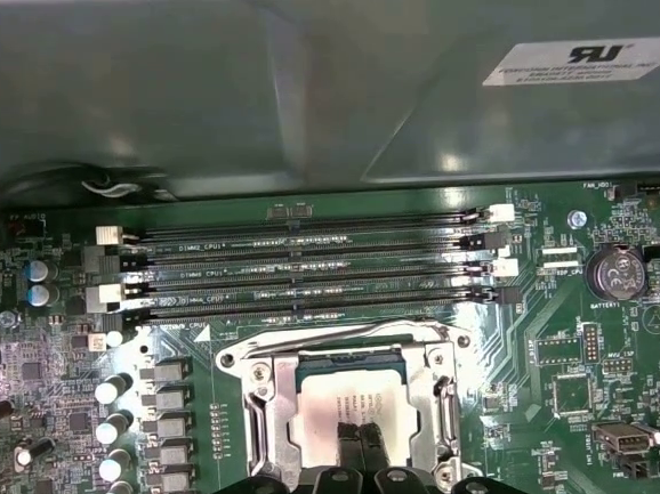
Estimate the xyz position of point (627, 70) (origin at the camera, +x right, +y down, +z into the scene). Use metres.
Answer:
(0.054, -0.032, 0.081)

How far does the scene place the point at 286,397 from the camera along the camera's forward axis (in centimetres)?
17.0

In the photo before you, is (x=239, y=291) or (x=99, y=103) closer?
(x=99, y=103)

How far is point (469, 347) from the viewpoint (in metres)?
0.182

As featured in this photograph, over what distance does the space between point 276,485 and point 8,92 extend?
98mm

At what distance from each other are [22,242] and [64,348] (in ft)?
0.145

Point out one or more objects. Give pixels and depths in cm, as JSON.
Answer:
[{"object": "cover", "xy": [281, 426], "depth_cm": 16.9}, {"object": "cpu", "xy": [359, 405], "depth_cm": 17.0}]

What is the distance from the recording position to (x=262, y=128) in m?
0.108

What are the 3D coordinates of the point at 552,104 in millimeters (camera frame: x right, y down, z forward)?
(48, -31, 98)

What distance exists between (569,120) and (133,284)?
0.150 m

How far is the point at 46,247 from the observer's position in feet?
0.568

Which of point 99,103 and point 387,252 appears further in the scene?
point 387,252

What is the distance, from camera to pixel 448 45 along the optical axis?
69 millimetres

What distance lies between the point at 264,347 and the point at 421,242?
2.93 inches

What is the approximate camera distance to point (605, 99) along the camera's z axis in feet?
0.318

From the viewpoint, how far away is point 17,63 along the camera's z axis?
0.071 m

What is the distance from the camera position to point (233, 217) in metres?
0.177

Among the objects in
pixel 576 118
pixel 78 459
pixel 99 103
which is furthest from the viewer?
pixel 78 459
